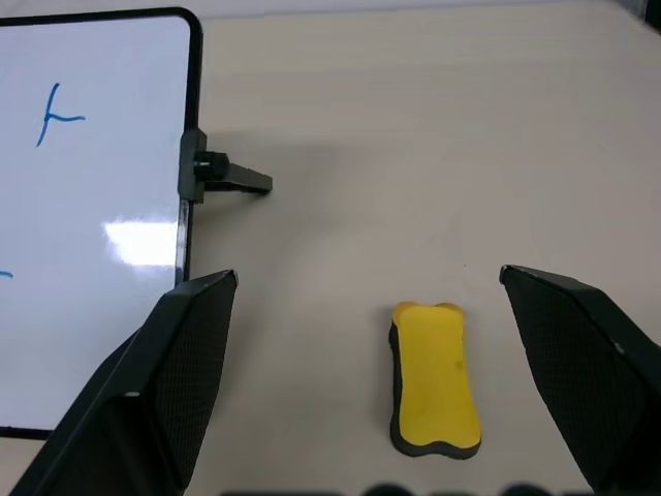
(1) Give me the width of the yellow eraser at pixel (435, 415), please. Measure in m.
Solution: Around 0.034 meters across.
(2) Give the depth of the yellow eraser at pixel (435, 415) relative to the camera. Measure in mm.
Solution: Approximately 183 millimeters.
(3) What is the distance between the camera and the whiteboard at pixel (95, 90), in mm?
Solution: 198 millimeters.
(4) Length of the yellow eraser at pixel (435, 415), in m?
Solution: 0.070 meters, roughly.
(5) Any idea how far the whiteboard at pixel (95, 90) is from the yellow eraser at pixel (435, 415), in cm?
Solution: roughly 22.4 centimeters
